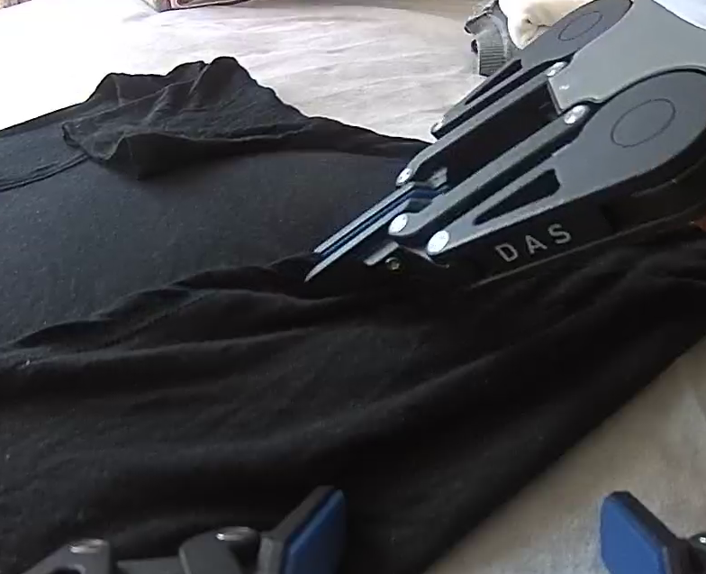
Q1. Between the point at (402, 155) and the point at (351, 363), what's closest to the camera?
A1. The point at (351, 363) sits closer.

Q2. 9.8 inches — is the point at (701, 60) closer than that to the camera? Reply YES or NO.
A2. YES

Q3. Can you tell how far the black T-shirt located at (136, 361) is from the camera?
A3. 7.5 inches or so.

